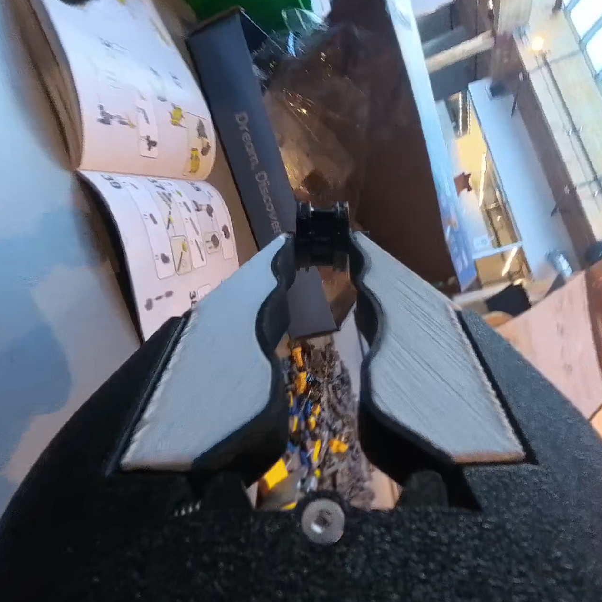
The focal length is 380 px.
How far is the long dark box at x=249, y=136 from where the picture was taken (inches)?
About 14.3 in.
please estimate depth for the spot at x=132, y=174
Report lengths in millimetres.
Approximately 252 mm.
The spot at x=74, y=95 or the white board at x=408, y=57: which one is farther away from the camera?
The white board at x=408, y=57 is more distant.
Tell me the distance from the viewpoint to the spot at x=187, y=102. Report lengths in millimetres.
Roughly 289 mm from the viewpoint.
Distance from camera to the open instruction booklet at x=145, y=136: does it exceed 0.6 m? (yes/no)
No
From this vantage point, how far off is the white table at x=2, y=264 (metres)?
That's 0.173 m.
